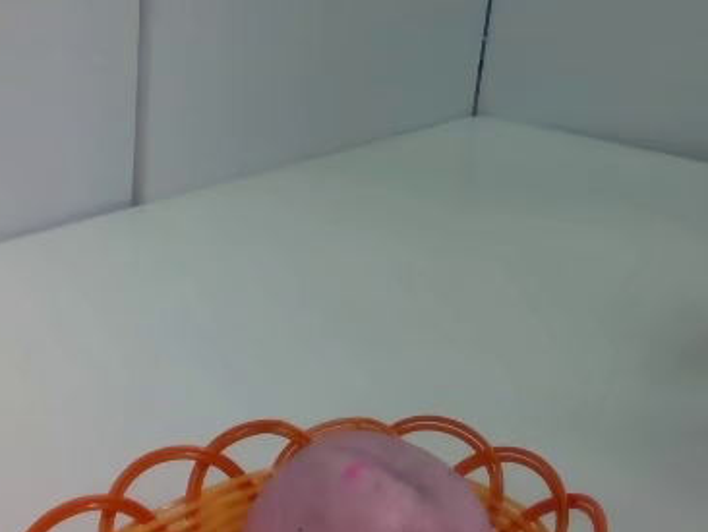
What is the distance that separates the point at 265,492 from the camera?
0.297m

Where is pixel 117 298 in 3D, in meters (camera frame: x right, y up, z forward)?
(-0.104, -0.014, 0.518)

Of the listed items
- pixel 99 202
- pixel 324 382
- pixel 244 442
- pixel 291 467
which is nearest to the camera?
pixel 291 467

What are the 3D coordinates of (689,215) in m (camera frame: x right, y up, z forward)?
(0.204, 0.031, 0.718)

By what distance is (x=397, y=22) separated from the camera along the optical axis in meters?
0.788

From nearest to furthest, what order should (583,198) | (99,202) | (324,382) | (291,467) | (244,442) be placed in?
(291,467) → (244,442) → (324,382) → (99,202) → (583,198)

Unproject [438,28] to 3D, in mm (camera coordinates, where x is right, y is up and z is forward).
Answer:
(60, 169, 833)

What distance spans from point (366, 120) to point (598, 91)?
7.48 inches

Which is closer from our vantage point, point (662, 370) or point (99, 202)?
point (662, 370)

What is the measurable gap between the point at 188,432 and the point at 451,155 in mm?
434

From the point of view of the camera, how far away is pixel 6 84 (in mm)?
543

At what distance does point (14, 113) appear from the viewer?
21.70 inches

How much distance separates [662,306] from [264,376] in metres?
0.214

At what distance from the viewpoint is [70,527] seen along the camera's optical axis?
35.3 centimetres

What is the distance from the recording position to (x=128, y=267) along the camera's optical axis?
554mm

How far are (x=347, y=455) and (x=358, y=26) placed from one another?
50.3 centimetres

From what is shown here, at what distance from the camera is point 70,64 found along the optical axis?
1.866ft

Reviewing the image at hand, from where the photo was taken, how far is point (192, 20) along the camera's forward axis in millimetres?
626

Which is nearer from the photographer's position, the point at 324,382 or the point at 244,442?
the point at 244,442

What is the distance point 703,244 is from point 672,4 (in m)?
0.235

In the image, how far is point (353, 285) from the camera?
55.7cm

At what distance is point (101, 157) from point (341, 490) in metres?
0.364

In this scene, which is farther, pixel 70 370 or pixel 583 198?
pixel 583 198
